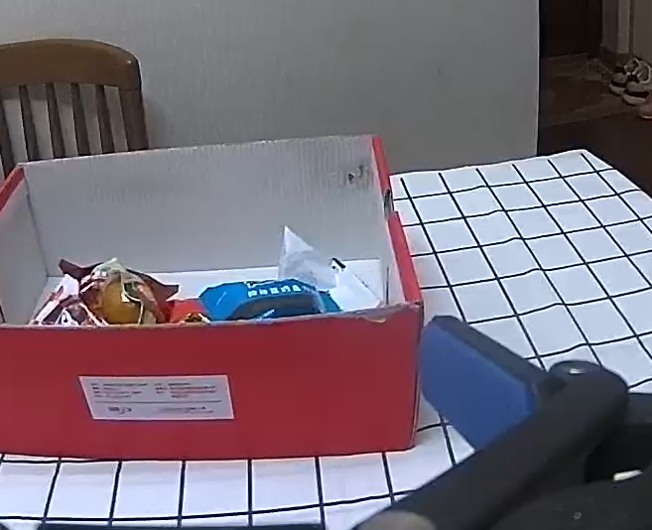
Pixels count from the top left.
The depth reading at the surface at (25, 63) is 112.8 centimetres.
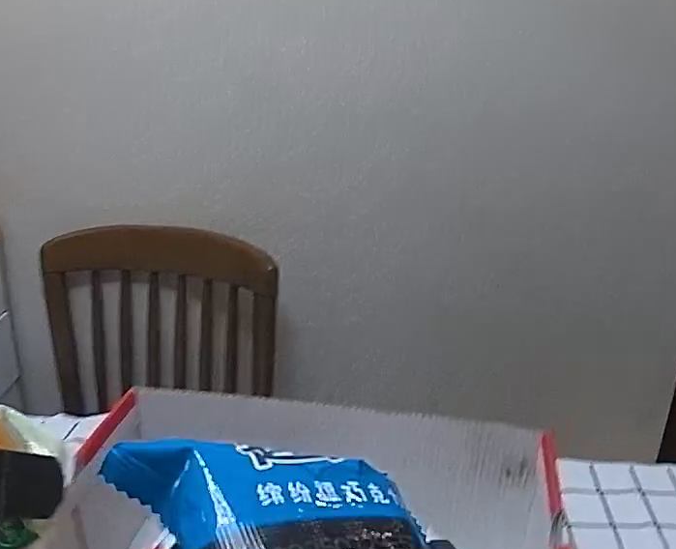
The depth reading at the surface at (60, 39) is 109.4 centimetres.
